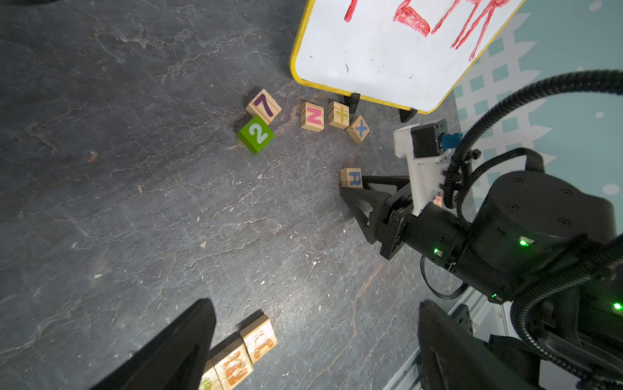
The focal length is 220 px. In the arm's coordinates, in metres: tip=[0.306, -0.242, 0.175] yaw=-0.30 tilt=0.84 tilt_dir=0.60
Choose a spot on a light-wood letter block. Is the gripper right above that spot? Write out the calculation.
Light-wood letter block: at (262, 107)
Where the gripper would land: (225, 263)
Gap right in the image ≈ 0.027 m
Gap up in the image ≈ 0.162 m
Image right, in the arm's axes = (cos(yaw), sin(yaw)) = (cos(-0.30), sin(-0.30)) = (0.955, -0.296)
Image up, in the arm's axes = (-sin(yaw), cos(yaw)) = (0.296, 0.955)
Move = gap right × image right + gap up × image up = 0.027 × (0.955, -0.296) + 0.162 × (0.296, 0.955) = (0.074, 0.147) m
New position = tip + move = (0.306, -0.242) + (0.074, 0.147) = (0.380, -0.095) m
Distance to move = √(0.074² + 0.147²) = 0.165 m
Lined up (within 0.02 m)? 0.165 ≥ 0.02, so no
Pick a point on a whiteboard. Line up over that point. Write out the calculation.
Whiteboard: at (371, 56)
Where the gripper would land: (225, 263)
Gap right in the image ≈ 0.152 m
Gap up in the image ≈ 0.243 m
Image right, in the arm's axes = (cos(yaw), sin(yaw)) = (cos(-0.30), sin(-0.30)) = (0.955, -0.296)
Image up, in the arm's axes = (-sin(yaw), cos(yaw)) = (0.296, 0.955)
Move = gap right × image right + gap up × image up = 0.152 × (0.955, -0.296) + 0.243 × (0.296, 0.955) = (0.217, 0.187) m
New position = tip + move = (0.306, -0.242) + (0.217, 0.187) = (0.523, -0.055) m
Distance to move = √(0.217² + 0.187²) = 0.286 m
Lined up already (within 0.02 m)? 0.286 ≥ 0.02, so no
